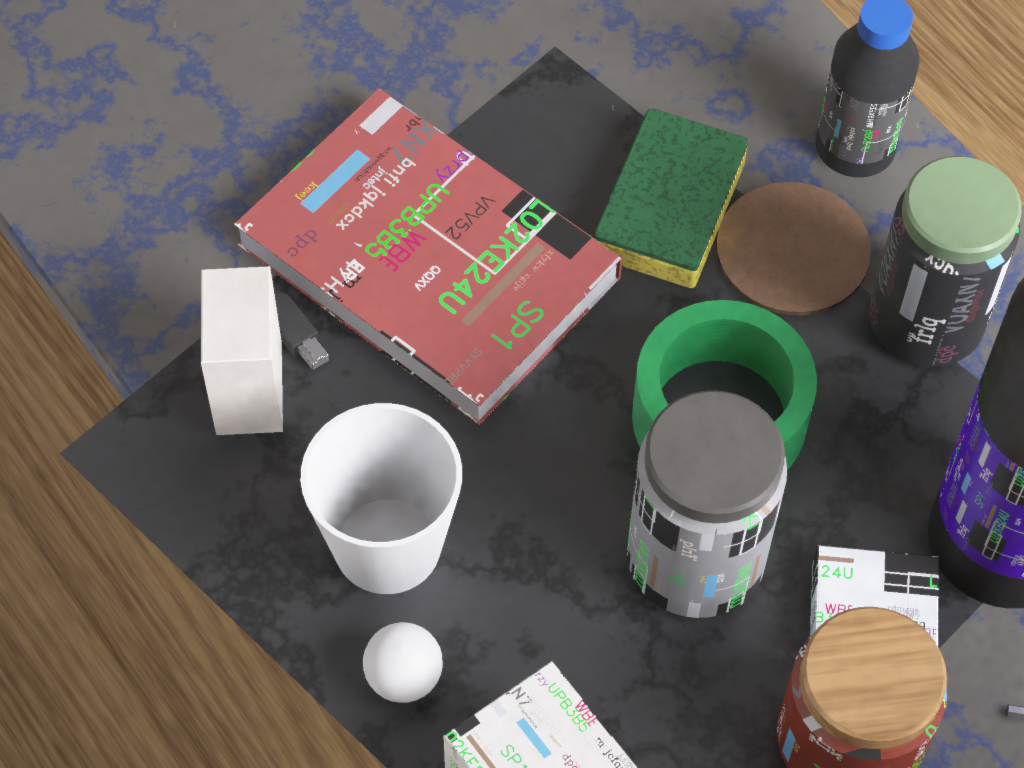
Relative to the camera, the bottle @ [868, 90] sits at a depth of 1.37 meters.
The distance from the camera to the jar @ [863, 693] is 1.18 meters.
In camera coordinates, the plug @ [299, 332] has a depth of 1.37 meters.
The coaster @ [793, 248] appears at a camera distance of 1.41 meters.
